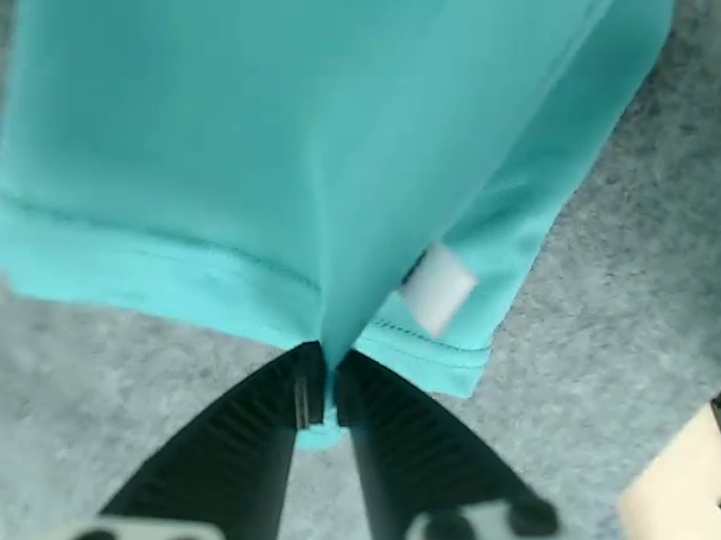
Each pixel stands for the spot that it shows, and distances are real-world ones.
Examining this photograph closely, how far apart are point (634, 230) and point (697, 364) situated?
0.187ft

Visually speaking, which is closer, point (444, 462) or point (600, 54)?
point (444, 462)

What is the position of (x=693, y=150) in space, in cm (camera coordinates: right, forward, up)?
(9.5, 15.4, 3.4)

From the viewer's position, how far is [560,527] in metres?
0.074

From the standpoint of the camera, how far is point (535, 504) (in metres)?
0.078

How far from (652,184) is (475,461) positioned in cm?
10.9

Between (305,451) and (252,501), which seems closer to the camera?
(252,501)

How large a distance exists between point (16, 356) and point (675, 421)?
0.749 ft

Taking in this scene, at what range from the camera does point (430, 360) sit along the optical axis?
162mm

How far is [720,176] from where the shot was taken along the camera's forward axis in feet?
0.516

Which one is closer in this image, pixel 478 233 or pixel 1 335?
pixel 478 233

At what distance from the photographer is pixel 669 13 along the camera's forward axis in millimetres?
132

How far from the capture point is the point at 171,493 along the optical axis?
83 millimetres

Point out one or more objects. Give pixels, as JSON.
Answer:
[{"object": "white tag", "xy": [438, 284]}]

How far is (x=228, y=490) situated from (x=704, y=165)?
0.154 metres

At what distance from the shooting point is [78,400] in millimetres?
186

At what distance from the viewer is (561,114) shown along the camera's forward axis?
0.133 m

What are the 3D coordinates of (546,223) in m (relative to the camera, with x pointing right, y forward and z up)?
(0.050, 0.144, 0.012)
